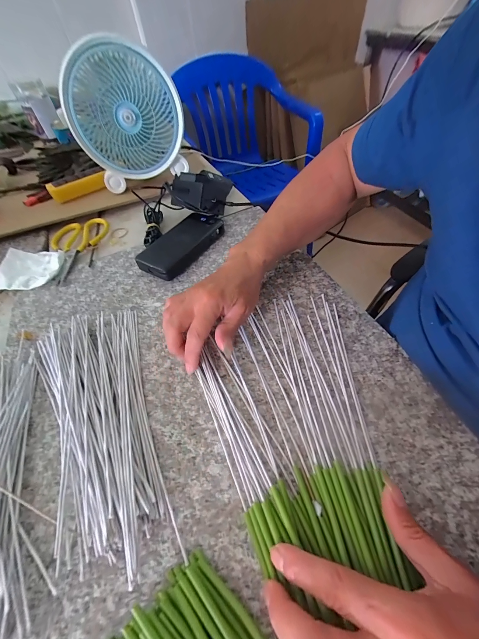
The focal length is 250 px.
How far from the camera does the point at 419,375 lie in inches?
10.63

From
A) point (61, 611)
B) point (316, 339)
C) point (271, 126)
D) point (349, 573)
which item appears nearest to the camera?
point (349, 573)

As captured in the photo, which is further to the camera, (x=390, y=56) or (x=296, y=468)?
(x=390, y=56)

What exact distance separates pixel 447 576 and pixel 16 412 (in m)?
0.380

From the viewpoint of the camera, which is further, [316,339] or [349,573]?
[316,339]

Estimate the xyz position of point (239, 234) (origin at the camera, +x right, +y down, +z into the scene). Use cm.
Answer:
(0.0, -15.4, 45.1)

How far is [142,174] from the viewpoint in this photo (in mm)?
535

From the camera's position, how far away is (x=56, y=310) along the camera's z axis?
0.375 metres

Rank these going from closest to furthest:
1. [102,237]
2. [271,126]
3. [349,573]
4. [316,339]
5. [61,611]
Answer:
1. [349,573]
2. [61,611]
3. [316,339]
4. [102,237]
5. [271,126]

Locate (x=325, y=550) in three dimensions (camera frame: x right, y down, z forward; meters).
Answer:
(0.063, 0.171, 0.184)

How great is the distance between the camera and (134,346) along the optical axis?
320 millimetres

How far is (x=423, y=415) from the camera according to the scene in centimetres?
24.6

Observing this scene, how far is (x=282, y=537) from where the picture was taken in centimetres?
18.9

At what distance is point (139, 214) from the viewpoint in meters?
0.534

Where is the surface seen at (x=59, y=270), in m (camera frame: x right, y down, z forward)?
(-0.304, -0.083, 0.422)

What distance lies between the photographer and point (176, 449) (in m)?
0.246

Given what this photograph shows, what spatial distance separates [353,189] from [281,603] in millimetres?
429

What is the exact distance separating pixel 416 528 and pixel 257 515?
0.113 m

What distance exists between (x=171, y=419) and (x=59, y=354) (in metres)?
0.167

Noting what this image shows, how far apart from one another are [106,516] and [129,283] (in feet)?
0.988

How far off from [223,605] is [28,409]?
25.8 cm

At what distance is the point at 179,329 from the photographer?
278mm

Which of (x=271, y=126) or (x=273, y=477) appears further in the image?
(x=271, y=126)
